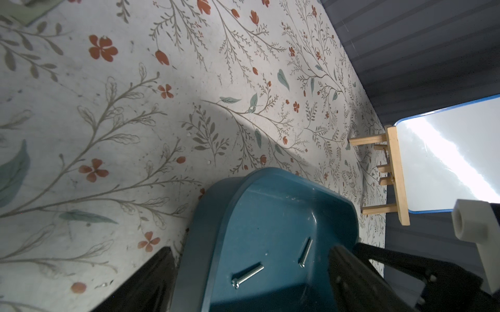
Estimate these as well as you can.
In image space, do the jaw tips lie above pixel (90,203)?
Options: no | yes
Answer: no
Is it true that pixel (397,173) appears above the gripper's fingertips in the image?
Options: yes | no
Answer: yes
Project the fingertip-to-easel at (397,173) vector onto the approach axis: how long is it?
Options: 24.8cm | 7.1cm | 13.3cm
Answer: 24.8cm
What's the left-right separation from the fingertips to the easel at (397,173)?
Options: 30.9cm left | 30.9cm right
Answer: 30.9cm right
